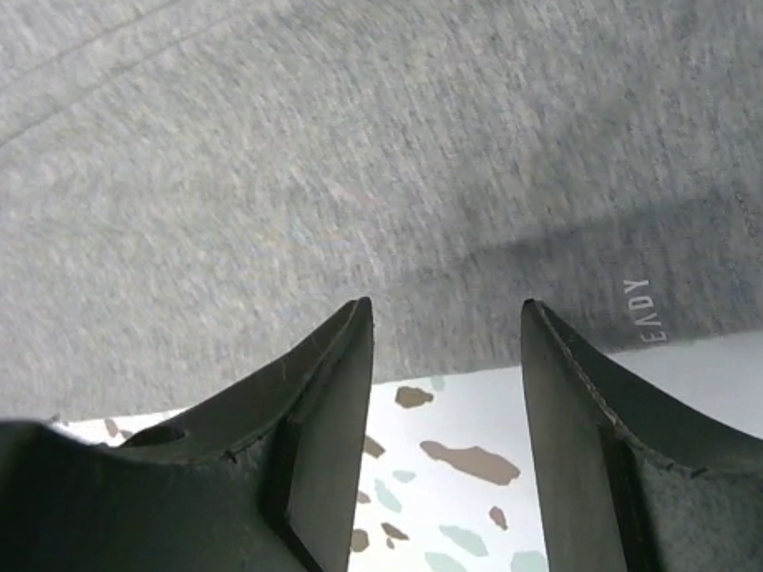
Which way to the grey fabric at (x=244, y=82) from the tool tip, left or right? Left
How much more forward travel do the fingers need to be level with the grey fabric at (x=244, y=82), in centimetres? About 6.1 cm
